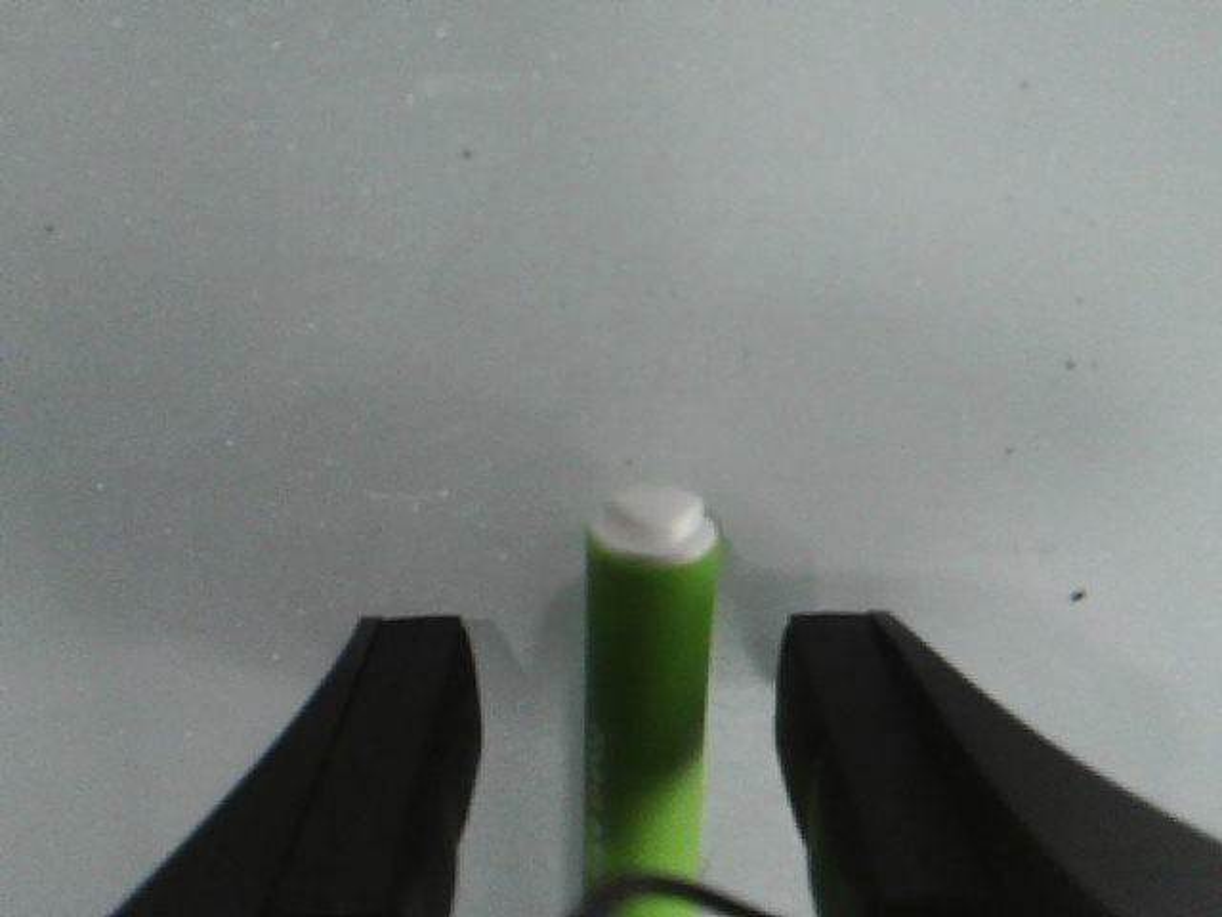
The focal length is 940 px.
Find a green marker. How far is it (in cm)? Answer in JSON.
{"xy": [650, 688], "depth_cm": 11.8}
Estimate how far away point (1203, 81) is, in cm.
11.0
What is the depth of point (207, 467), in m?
0.119
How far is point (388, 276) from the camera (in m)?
0.113
